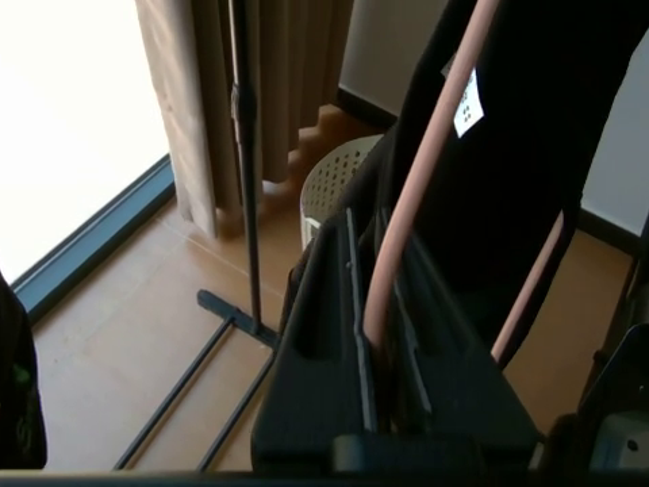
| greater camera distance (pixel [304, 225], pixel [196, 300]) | Pixel [196, 300]. |
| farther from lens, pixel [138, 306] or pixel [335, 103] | Pixel [335, 103]. |
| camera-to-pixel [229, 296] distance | 1.27 metres. |
